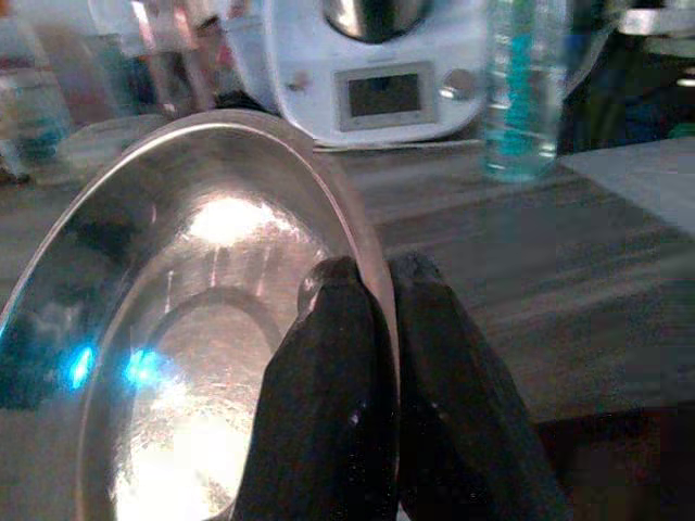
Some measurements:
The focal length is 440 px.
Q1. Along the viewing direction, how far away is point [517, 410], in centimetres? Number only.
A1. 6.1

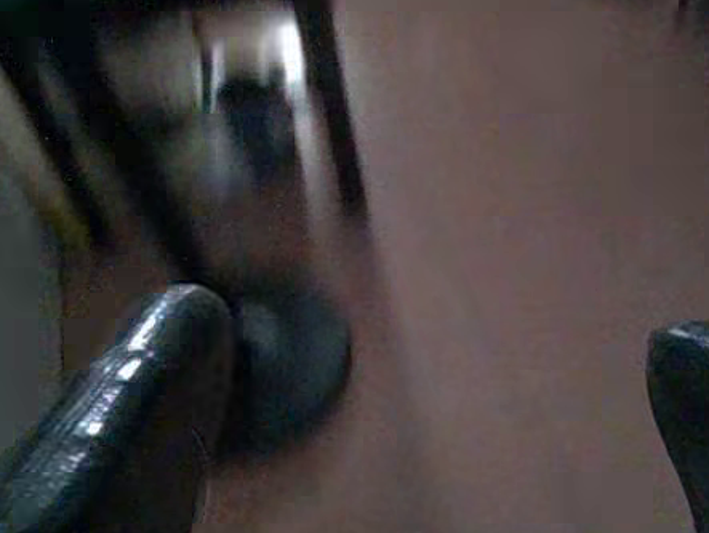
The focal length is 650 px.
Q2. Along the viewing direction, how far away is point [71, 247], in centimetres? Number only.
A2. 100.8

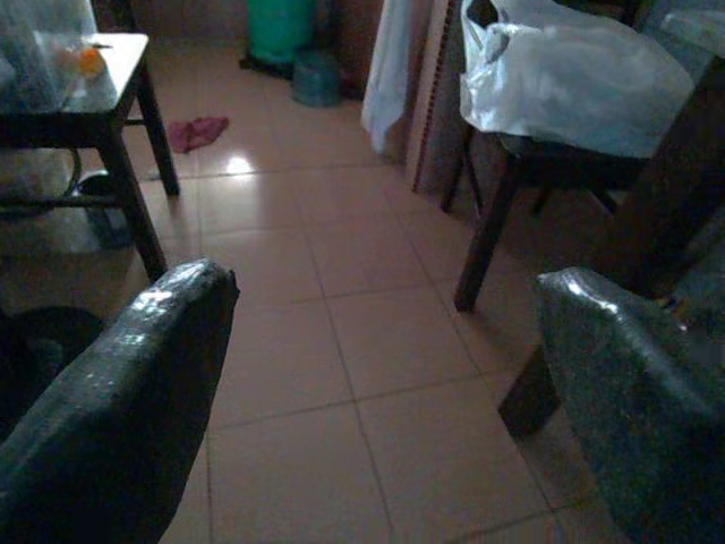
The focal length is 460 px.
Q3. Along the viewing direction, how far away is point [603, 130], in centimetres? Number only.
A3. 79.1

